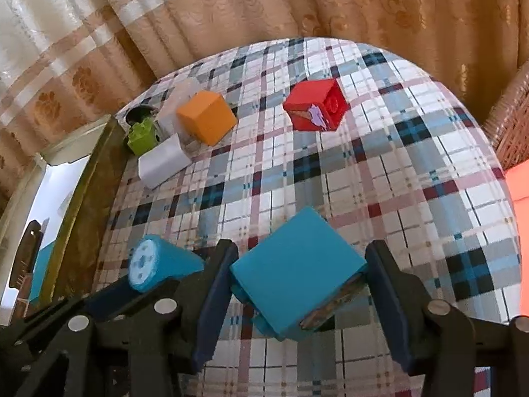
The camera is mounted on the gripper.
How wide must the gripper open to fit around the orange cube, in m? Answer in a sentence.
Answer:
I'd put it at 0.047 metres.
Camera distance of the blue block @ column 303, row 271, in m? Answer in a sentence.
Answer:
I'd estimate 0.095 metres.
